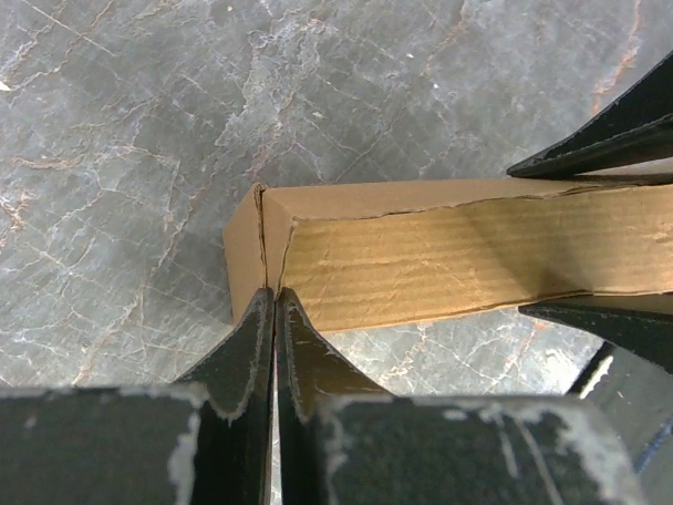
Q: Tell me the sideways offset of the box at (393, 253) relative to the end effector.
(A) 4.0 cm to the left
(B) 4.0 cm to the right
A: (B) 4.0 cm to the right
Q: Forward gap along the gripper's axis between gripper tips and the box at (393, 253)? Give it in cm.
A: 1.9 cm
